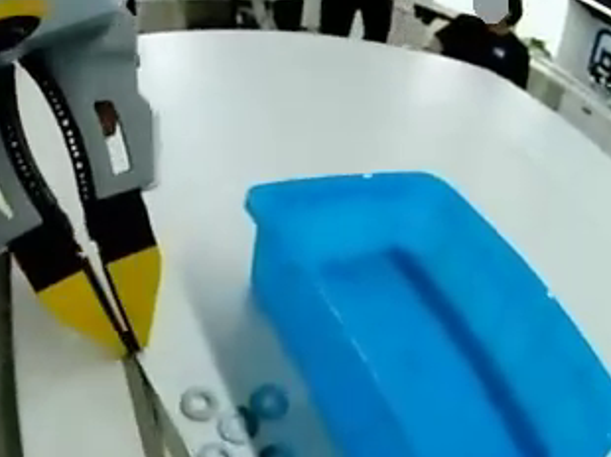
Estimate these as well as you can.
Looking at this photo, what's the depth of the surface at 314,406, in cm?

16.4 cm

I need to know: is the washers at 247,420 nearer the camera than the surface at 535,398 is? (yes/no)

Yes

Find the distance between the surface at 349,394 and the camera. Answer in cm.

14.1 cm

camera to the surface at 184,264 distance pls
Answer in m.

0.214 m

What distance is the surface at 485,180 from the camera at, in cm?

40.2 cm

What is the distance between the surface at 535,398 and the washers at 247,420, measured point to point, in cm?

14.7 cm

